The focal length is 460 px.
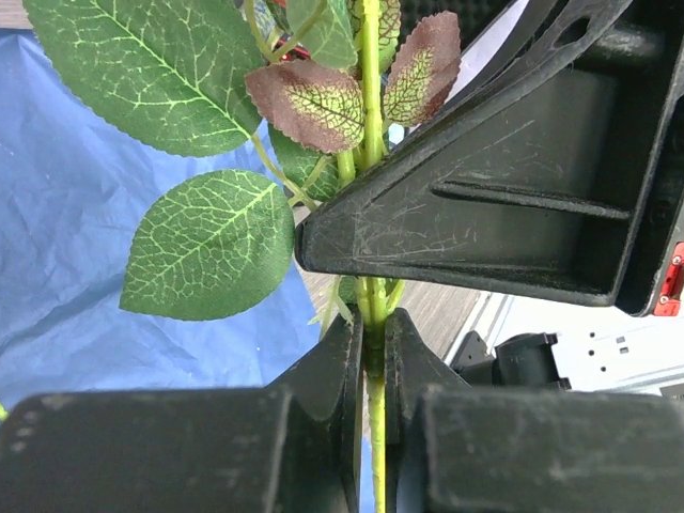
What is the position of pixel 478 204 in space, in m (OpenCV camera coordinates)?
(0.035, -0.013, 0.116)

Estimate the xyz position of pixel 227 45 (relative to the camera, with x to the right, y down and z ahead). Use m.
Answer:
(-0.026, -0.048, 0.106)

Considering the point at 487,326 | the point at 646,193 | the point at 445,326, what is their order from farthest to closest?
1. the point at 487,326
2. the point at 445,326
3. the point at 646,193

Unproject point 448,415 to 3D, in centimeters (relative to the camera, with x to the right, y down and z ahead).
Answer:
(0.8, 1.2, 3.6)

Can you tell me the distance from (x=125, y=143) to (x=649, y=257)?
1.133 feet

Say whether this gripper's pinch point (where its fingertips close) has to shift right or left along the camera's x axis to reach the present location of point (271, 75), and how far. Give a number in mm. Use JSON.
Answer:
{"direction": "left", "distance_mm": 24}

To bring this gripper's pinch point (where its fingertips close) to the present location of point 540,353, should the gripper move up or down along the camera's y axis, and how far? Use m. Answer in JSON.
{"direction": "down", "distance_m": 0.083}

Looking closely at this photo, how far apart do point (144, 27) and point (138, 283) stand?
5.7cm

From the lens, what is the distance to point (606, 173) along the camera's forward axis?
0.12m

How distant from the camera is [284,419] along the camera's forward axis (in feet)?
0.13

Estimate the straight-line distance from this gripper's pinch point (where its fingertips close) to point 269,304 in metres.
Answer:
0.30

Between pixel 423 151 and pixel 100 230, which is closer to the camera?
pixel 423 151

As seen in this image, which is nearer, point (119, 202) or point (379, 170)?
point (379, 170)

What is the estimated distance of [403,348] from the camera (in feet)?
0.34

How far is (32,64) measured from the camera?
0.31 metres

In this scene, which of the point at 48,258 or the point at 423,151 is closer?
the point at 423,151

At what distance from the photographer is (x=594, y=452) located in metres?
0.03

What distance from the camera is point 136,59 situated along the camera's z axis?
0.347 ft

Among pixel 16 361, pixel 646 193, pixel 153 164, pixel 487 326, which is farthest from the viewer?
pixel 487 326

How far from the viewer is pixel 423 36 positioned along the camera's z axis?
0.11 m

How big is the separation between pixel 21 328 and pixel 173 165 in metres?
0.15

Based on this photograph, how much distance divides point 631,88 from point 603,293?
0.170ft

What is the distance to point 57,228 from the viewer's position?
0.32m

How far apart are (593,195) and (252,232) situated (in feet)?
0.30

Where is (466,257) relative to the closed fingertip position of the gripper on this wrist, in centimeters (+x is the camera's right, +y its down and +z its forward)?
(2.4, -1.8, -2.8)

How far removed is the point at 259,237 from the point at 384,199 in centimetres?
3.2

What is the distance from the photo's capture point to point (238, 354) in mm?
393
